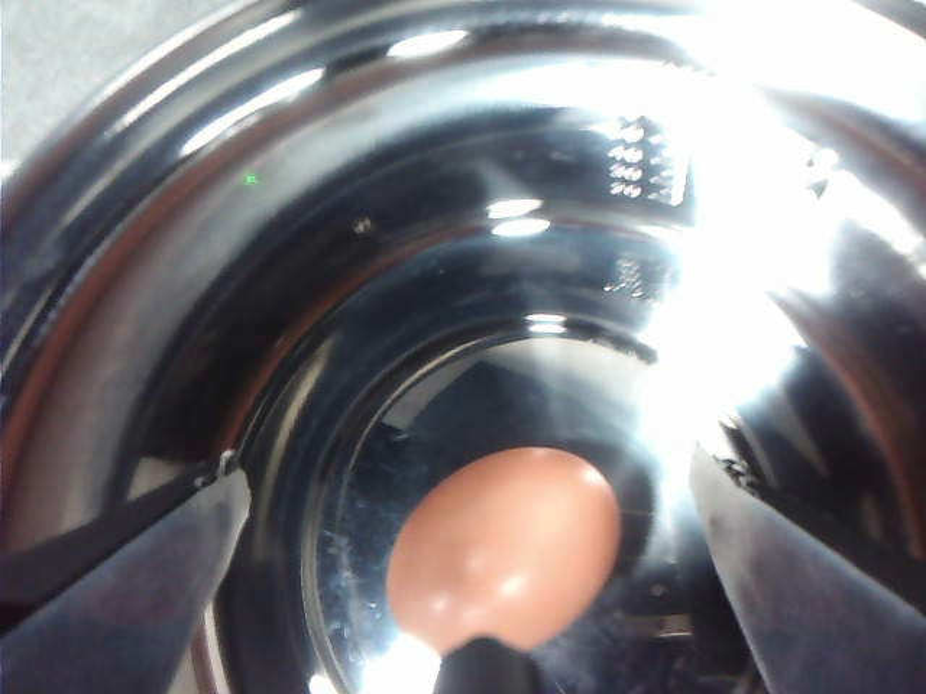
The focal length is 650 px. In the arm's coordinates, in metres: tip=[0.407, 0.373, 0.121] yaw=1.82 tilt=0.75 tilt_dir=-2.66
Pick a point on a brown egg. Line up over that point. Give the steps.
Brown egg: at (505, 544)
Spot straight below the gripper: (481, 476)
Gap right in the picture: about 0.006 m
Gap up in the picture: about -0.014 m
Picture right, in the arm's axes = (cos(yaw), sin(yaw)) = (cos(1.82), sin(1.82)) = (-0.247, 0.969)
Picture up, in the arm's axes = (-sin(yaw), cos(yaw)) = (-0.969, -0.247)
Move = gap right * picture right + gap up * picture up = 0.006 * (-0.247, 0.969) + (-0.014) * (-0.969, -0.247) = (0.012, 0.009) m
Target = tip + move = (0.407, 0.373) + (0.012, 0.009) = (0.419, 0.382) m
Distance to move = sqrt(0.012^2 + 0.009^2) = 0.015 m
Lined up before moving (within 0.02 m)? 0.015 < 0.02, so yes
